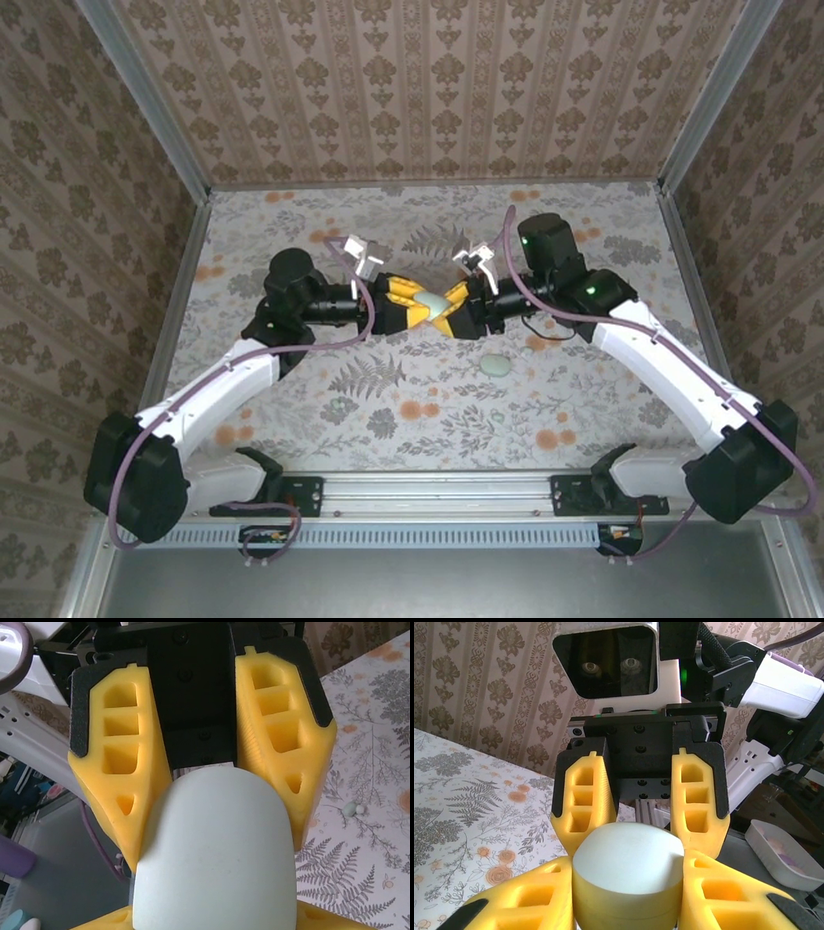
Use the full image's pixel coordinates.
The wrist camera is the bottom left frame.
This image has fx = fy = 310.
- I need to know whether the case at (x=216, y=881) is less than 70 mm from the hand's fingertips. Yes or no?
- yes
